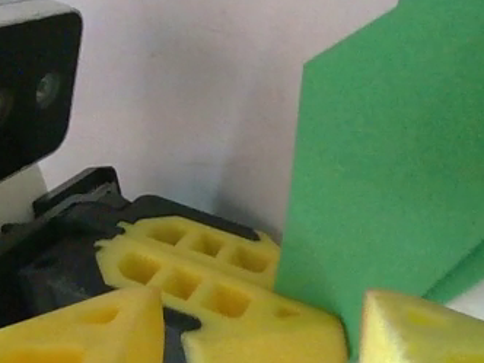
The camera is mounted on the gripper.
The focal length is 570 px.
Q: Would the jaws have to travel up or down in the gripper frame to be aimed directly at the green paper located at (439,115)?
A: Up
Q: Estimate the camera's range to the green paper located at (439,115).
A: ~11.3 cm
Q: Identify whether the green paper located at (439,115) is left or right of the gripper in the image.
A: Right
